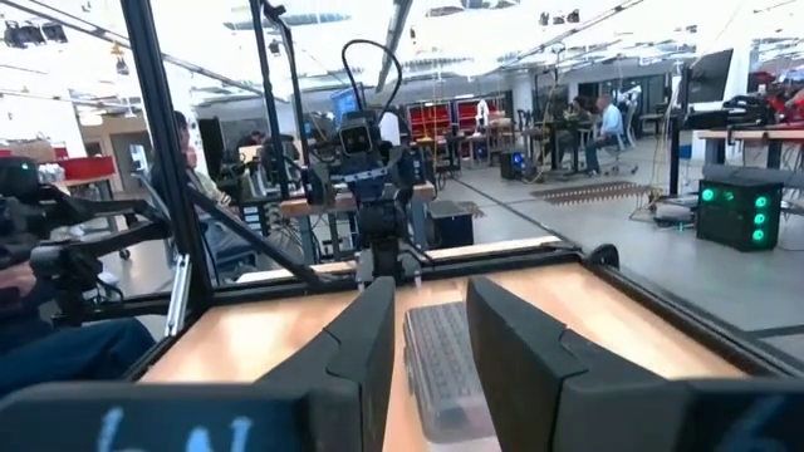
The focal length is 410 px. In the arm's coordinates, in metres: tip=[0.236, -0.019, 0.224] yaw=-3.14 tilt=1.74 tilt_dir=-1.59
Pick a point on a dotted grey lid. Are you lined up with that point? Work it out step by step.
Dotted grey lid: pixel (441, 358)
Going straight down, the gripper lands: below the image
Offset right in the image ≈ 0.009 m
Offset up in the image ≈ 0.271 m
Image right, in the arm's axes = (cos(yaw), sin(yaw)) = (cos(-3.14), sin(-3.14)) = (-1.000, -0.002)
Image up, in the arm's axes = (-sin(yaw), cos(yaw)) = (0.002, -1.000)
Move = offset right · image right + offset up · image up = 0.009 · (-1.000, -0.002) + 0.271 · (0.002, -1.000) = (-0.008, -0.271) m
Goal = tip + move = (0.236, -0.019) + (-0.008, -0.271) = (0.228, -0.290) m
Length of the move = √((-0.008)² + (-0.271)²) = 0.271 m
Lined up (within 0.02 m)? 0.271 ≥ 0.02, so no
